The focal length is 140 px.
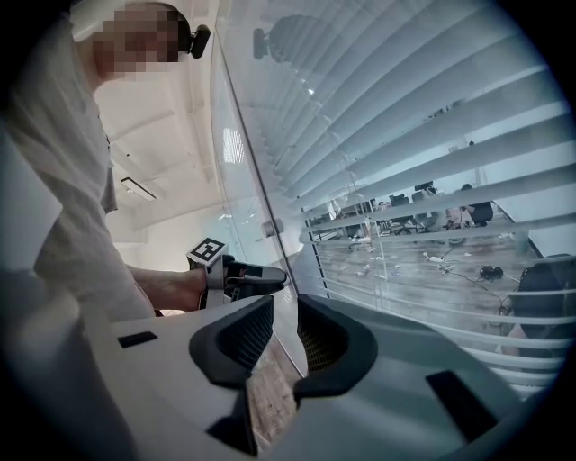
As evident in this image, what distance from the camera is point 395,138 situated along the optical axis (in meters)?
0.072

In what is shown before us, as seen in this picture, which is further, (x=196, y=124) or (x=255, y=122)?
(x=196, y=124)

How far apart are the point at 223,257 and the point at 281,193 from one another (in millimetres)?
167

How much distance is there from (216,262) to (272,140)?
254 millimetres

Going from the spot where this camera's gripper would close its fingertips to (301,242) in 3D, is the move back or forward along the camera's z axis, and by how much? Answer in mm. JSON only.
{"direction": "forward", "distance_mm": 138}

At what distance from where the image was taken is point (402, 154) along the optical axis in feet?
0.239

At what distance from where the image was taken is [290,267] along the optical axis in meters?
0.260

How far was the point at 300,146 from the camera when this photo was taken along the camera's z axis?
0.565 ft

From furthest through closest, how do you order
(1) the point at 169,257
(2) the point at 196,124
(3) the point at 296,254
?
(1) the point at 169,257
(2) the point at 196,124
(3) the point at 296,254

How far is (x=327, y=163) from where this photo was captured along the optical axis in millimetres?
143

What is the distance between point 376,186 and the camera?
0.335 feet

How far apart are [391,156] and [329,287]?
19.9 cm

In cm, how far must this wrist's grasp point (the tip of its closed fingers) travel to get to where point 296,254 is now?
14.8

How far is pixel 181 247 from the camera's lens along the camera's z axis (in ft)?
11.688

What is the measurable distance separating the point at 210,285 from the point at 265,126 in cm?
32.2

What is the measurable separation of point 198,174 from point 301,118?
4.599 m

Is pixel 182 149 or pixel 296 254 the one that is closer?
pixel 296 254

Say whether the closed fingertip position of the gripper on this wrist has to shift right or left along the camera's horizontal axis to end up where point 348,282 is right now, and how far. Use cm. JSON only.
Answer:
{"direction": "right", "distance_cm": 9.1}

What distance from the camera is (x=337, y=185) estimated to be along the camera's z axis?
0.462ft

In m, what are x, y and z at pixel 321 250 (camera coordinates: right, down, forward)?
(0.056, 0.033, 0.206)

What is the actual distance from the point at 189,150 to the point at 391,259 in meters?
3.681

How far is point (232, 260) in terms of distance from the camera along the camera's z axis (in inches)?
9.97

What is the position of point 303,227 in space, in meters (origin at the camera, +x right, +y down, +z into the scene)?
(0.030, -0.003, 0.228)

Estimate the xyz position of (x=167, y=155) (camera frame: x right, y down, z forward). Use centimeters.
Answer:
(-264.9, -166.2, 224.3)

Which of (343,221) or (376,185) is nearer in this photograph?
(376,185)

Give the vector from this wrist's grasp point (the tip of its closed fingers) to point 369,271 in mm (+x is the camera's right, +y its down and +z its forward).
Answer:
(98, -7, 25)

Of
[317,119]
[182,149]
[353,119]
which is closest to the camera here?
[353,119]
